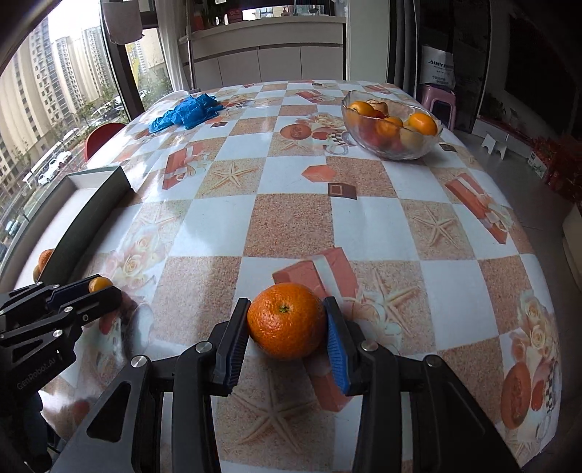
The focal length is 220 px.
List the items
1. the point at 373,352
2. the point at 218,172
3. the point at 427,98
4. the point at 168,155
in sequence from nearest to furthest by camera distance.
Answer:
1. the point at 373,352
2. the point at 218,172
3. the point at 168,155
4. the point at 427,98

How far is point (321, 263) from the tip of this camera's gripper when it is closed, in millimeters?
38

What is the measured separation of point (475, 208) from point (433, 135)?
0.291 ft

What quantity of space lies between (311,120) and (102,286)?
1.060 ft

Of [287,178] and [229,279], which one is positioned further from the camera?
[287,178]

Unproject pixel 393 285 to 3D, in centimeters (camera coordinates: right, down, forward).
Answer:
(6.9, 2.4, 13.1)

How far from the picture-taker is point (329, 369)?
10.6cm

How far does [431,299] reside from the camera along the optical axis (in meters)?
0.122

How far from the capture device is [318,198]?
18.2 centimetres

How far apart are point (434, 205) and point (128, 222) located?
299 millimetres

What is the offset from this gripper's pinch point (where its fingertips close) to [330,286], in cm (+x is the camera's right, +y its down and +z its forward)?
(2.7, -1.3, 0.7)

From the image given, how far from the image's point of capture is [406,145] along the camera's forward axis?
18.6cm

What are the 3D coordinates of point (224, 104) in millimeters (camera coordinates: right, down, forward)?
(-130, -305, 389)

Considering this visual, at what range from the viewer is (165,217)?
18.5 cm

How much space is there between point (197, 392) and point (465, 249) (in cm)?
19.9

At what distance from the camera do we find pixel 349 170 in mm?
206

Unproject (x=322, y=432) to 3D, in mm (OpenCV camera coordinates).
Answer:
(19, 94, 84)

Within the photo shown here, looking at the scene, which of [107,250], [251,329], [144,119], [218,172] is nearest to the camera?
[251,329]

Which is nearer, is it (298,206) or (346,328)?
(346,328)

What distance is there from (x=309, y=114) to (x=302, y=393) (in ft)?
1.167

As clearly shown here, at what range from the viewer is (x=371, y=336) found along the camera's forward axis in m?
0.114

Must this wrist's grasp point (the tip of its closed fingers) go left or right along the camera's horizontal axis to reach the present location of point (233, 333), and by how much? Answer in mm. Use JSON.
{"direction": "left", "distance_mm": 22}

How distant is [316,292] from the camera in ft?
0.439

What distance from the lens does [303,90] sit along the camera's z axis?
0.406 metres

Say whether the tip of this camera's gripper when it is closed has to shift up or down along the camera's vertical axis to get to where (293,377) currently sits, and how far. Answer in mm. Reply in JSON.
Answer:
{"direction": "down", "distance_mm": 32}

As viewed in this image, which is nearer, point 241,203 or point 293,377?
point 293,377

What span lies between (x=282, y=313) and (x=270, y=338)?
0.012 metres
